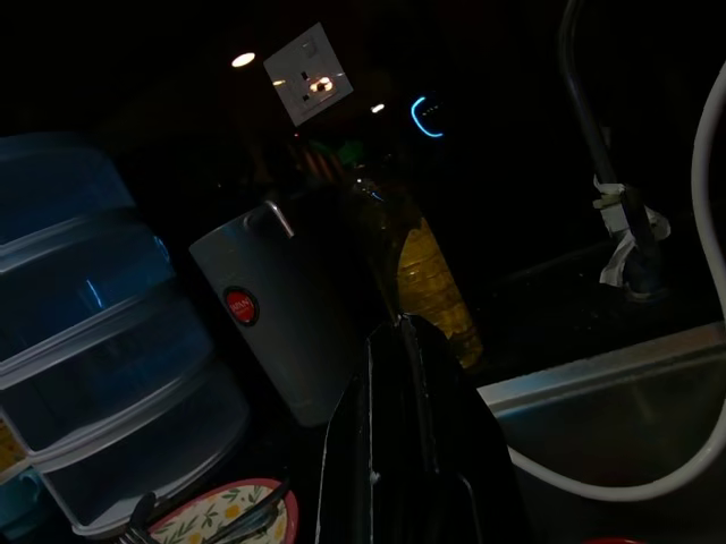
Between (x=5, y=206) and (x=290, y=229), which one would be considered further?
(x=5, y=206)

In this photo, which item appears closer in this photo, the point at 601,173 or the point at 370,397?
the point at 370,397

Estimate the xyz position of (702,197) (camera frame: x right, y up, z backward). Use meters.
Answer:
(0.259, 0.048, -0.349)

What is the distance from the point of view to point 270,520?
1.168 ft

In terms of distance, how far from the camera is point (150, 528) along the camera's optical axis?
432 millimetres

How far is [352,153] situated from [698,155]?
0.294 m

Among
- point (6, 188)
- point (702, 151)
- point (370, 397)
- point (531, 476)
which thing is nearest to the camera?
point (370, 397)

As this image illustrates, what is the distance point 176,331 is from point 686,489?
0.588 m

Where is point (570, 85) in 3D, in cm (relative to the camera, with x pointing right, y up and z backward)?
(18.5, 15.7, -40.9)

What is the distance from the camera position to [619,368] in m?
0.404

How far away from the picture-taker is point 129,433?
1.585 feet

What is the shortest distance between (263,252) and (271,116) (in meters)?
0.185

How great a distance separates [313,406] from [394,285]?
0.532 ft

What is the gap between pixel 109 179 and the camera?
0.588 meters

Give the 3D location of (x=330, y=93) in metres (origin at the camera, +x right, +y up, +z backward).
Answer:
(-0.038, 0.194, -0.533)

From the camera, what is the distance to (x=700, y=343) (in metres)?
0.380

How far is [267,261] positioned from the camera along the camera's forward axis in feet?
1.571

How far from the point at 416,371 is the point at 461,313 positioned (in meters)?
0.419

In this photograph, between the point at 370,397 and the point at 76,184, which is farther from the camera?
the point at 76,184

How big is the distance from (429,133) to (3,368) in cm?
51.3

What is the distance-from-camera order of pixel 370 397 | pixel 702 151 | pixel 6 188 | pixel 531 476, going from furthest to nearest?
pixel 6 188
pixel 531 476
pixel 702 151
pixel 370 397

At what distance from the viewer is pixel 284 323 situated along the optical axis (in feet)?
1.603

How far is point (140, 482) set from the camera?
0.546 metres
